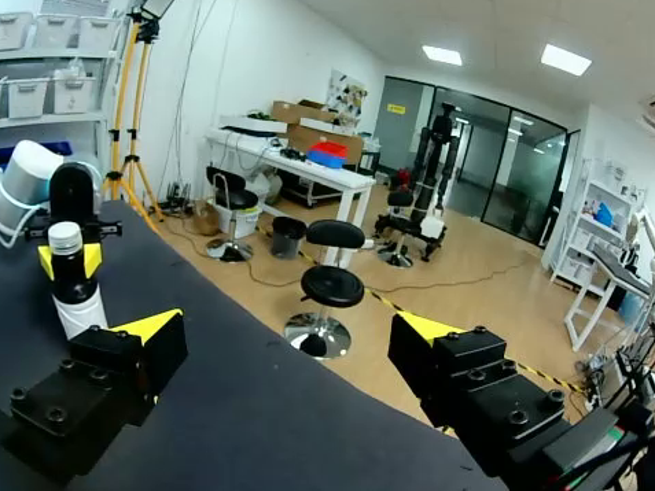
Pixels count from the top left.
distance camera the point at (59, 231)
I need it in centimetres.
It's roughly 20.1 cm from the lens.
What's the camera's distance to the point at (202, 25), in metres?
Around 1.874 m.
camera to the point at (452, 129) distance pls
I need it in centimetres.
The depth is 265.3 cm.
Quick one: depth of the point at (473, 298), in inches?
The camera is 94.9 in from the point at (473, 298).
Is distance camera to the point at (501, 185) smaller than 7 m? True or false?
True
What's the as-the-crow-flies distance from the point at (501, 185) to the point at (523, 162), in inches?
Around 25.7 in.
